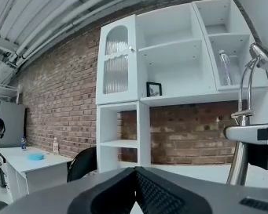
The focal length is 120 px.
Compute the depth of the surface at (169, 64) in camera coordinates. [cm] 83.6
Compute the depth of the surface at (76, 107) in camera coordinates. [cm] 122.2
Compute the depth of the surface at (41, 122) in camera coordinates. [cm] 146.7
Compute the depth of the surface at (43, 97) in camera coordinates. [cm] 152.5
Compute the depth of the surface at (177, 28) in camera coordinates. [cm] 80.6
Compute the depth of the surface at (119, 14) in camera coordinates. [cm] 120.0
